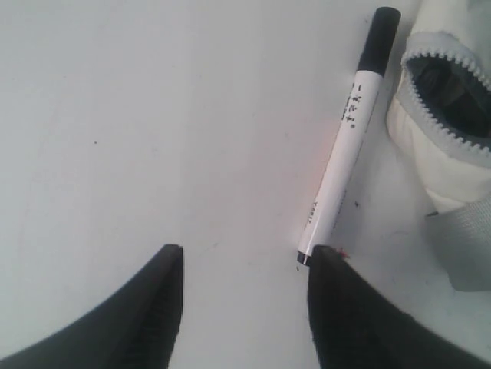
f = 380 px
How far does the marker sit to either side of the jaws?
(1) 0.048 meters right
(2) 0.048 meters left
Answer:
(1) 0.048 meters right
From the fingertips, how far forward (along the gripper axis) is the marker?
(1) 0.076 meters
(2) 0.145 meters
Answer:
(1) 0.076 meters
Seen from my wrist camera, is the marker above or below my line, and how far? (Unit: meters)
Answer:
0.013 meters up.
